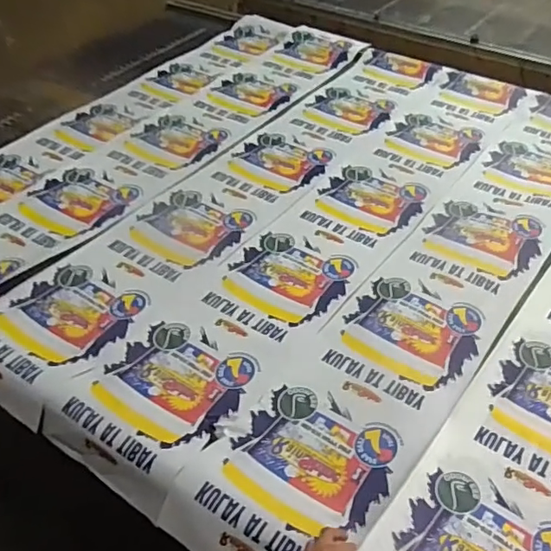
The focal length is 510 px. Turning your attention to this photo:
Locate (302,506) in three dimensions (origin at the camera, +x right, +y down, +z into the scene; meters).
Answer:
(0.044, 0.366, 0.762)

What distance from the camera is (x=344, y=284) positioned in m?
1.16

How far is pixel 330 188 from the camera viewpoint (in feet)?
4.71

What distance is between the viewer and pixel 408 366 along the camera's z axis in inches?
37.80

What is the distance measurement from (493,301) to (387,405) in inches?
14.38

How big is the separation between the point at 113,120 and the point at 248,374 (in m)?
1.11

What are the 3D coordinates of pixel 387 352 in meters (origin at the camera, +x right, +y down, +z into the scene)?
(0.231, 0.157, 0.990)

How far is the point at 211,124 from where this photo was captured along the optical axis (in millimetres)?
1730

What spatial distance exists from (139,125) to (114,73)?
365mm

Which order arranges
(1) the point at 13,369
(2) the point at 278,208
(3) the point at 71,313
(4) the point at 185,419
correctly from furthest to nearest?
1. (2) the point at 278,208
2. (3) the point at 71,313
3. (1) the point at 13,369
4. (4) the point at 185,419

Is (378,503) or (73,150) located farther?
(73,150)

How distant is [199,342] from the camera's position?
3.517ft

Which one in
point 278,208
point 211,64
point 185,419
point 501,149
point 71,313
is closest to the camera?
point 185,419

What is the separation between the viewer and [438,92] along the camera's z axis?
180.2cm

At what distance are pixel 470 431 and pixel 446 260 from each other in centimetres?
46.1

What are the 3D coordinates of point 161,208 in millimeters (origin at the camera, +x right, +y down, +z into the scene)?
(-279, -158, 1429)

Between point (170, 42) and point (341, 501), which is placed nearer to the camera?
point (341, 501)

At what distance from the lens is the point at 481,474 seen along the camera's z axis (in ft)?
2.52

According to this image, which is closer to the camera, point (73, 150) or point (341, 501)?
point (341, 501)

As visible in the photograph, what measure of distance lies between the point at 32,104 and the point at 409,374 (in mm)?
1523

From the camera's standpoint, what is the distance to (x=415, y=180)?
4.717 ft

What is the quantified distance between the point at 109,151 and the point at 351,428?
1148mm

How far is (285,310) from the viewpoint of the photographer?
1.10m
